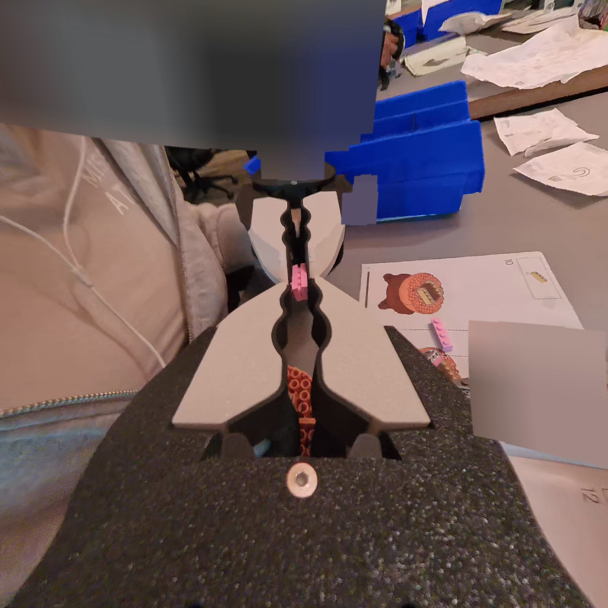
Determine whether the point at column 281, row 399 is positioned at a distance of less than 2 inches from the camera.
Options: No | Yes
No
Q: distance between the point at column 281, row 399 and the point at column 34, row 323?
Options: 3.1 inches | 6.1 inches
6.1 inches
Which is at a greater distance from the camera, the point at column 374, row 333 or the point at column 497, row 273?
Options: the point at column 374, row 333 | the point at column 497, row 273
the point at column 497, row 273
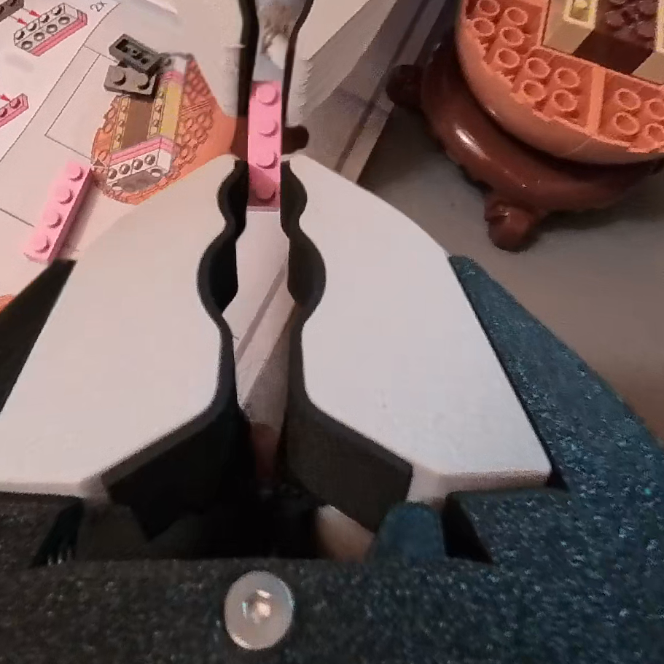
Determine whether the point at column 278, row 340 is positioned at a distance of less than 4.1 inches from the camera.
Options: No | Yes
No
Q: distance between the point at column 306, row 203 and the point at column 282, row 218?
0.6 inches.
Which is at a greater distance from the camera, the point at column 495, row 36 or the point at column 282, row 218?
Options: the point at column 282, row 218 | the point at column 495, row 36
the point at column 495, row 36
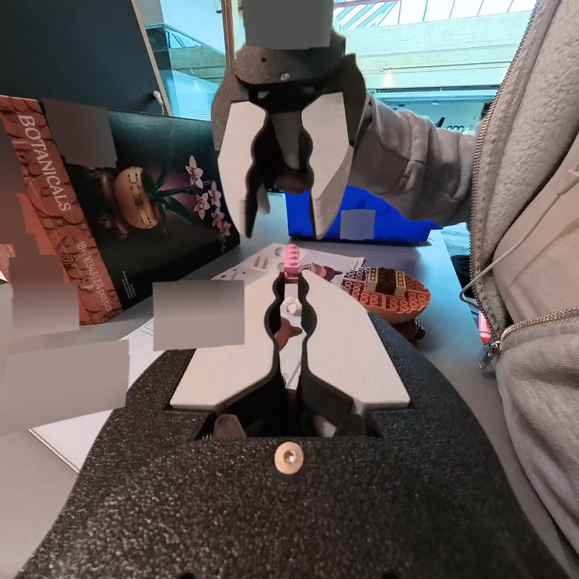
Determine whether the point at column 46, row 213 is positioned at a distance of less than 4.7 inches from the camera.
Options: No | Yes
No
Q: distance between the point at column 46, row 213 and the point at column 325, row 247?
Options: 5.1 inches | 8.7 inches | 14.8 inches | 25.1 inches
14.8 inches
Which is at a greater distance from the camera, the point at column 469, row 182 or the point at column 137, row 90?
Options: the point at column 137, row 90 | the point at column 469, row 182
the point at column 137, row 90
